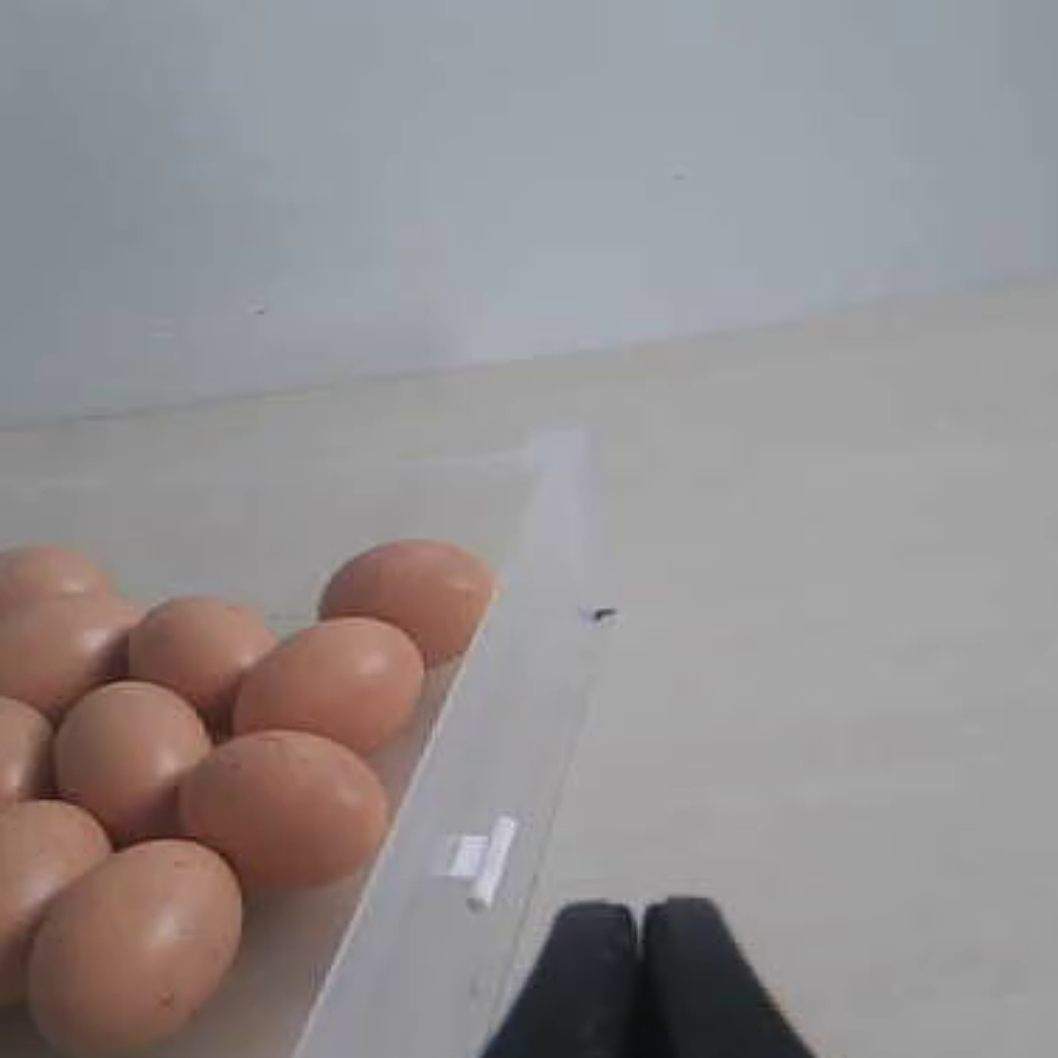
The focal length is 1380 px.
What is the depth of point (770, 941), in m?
0.36
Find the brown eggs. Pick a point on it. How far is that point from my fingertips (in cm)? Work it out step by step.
Where the fingertips would meet: at (637, 1005), depth ≈ 12.0 cm
Brown eggs: at (136, 759), depth ≈ 37.9 cm
Forward = object depth - fingertip depth = 37.9 - 12.0 = 25.9 cm
Right of the fingertips ≈ -13.3 cm
Down from the fingertips ≈ 0.5 cm
Distance = √(forward² + right² + down²) = √(25.9² + (-13.3)² + 0.5²) = 29.1 cm
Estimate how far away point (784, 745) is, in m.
0.42
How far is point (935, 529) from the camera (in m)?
0.52
